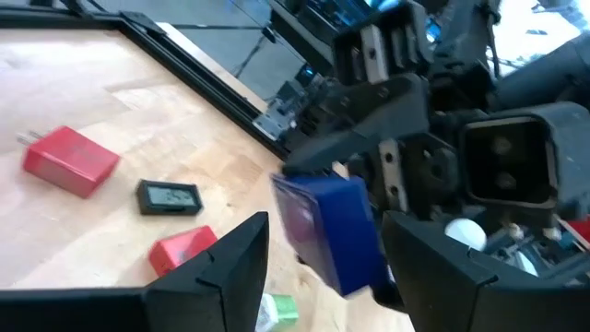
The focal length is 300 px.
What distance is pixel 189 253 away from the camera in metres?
0.26

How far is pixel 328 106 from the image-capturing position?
0.605ft

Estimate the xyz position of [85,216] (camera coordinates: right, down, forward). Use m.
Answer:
(-0.183, 0.041, 0.256)

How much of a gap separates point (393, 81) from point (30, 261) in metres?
0.27

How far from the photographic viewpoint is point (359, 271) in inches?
3.82

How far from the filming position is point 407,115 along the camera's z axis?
0.491ft

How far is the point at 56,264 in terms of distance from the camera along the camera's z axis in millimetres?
218

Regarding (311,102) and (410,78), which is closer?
(410,78)

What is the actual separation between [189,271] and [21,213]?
24.9 cm

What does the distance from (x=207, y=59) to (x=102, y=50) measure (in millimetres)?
243

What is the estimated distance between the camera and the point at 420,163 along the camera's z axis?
0.17m

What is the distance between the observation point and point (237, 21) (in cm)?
435.6

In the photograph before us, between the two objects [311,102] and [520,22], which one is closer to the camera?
[311,102]

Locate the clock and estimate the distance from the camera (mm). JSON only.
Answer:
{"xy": [328, 230], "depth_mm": 94}

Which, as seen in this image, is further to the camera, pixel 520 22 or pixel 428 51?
pixel 520 22

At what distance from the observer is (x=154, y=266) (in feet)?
0.85

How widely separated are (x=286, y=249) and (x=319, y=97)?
267 millimetres

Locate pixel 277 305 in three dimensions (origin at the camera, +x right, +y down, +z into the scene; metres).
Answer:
(-0.019, 0.128, 0.278)
